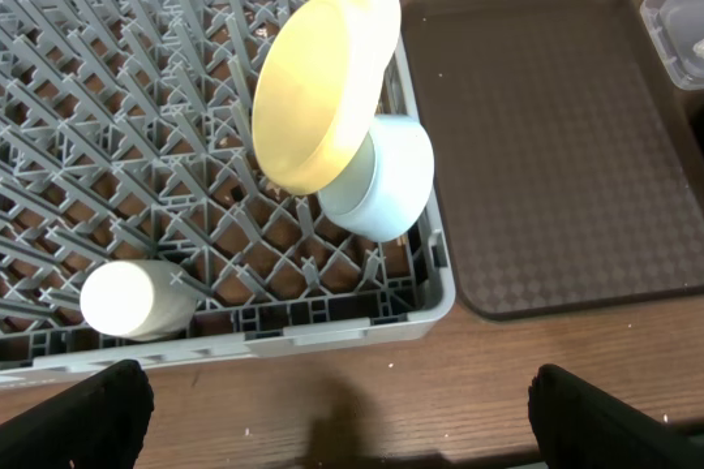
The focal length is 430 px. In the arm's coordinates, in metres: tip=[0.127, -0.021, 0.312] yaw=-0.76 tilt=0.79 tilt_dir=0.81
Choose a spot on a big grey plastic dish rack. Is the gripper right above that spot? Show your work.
Big grey plastic dish rack: at (13, 338)
Where the gripper would land: (338, 382)
Error right in the picture ~ -0.315 m
Error up in the picture ~ 0.038 m
Picture right, in the arm's axes = (cos(yaw), sin(yaw)) = (cos(-0.76), sin(-0.76)) = (0.725, -0.689)
Picture up, in the arm's axes = (-sin(yaw), cos(yaw)) = (0.689, 0.725)
Move = error right * picture right + error up * picture up = -0.315 * (0.725, -0.689) + 0.038 * (0.689, 0.725) = (-0.202, 0.245) m
New position = tip + move = (0.127, -0.021) + (-0.202, 0.245) = (-0.075, 0.224) m
Length of the move = sqrt((-0.202)**2 + 0.245**2) = 0.318 m
Lined up (within 0.02 m)? 0.318 >= 0.02, so no
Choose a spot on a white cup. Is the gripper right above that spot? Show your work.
White cup: at (372, 201)
Where the gripper would land: (338, 382)
Error right in the picture ~ 0.027 m
Error up in the picture ~ 0.137 m
Picture right, in the arm's axes = (cos(yaw), sin(yaw)) = (cos(-0.76), sin(-0.76)) = (0.725, -0.689)
Picture up, in the arm's axes = (-sin(yaw), cos(yaw)) = (0.689, 0.725)
Move = error right * picture right + error up * picture up = 0.027 * (0.725, -0.689) + 0.137 * (0.689, 0.725) = (0.114, 0.081) m
New position = tip + move = (0.127, -0.021) + (0.114, 0.081) = (0.241, 0.060) m
Length of the move = sqrt(0.114**2 + 0.081**2) = 0.140 m
Lined up (within 0.02 m)? 0.140 >= 0.02, so no
